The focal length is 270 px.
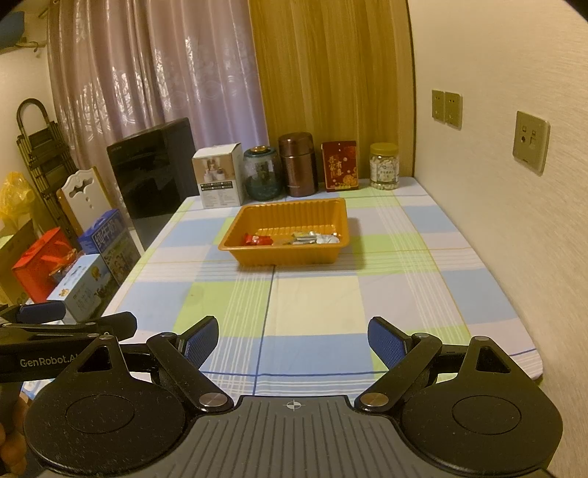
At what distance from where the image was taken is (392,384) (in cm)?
6.2

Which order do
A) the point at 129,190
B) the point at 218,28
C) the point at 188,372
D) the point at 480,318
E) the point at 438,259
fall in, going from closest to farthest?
the point at 188,372 < the point at 480,318 < the point at 438,259 < the point at 129,190 < the point at 218,28

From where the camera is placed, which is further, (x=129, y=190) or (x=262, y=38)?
(x=129, y=190)

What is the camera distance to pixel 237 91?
4.820ft

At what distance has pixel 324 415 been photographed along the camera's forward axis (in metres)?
0.05

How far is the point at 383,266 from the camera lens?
0.55 meters

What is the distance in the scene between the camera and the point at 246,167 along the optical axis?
828 mm

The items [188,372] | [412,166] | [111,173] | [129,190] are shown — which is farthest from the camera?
[111,173]

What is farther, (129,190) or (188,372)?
(129,190)

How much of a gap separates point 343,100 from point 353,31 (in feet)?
0.82

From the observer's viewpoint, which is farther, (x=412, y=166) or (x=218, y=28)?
(x=218, y=28)

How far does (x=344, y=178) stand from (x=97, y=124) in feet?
6.37

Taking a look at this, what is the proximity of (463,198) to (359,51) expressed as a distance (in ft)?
1.81

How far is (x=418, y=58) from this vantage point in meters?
0.64

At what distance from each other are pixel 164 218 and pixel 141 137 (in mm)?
380

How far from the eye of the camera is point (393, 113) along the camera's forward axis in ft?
2.60

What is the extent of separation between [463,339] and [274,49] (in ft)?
2.96

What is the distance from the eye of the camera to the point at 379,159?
79.8cm

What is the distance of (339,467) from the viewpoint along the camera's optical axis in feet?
0.12

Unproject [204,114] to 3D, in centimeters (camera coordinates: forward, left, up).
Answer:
(155.2, 58.0, 90.0)

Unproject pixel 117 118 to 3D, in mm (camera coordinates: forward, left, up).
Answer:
(1519, 1283, 986)

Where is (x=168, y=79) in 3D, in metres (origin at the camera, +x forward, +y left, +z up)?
(1.406, 0.822, 1.151)

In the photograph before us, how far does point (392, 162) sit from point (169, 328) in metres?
0.77
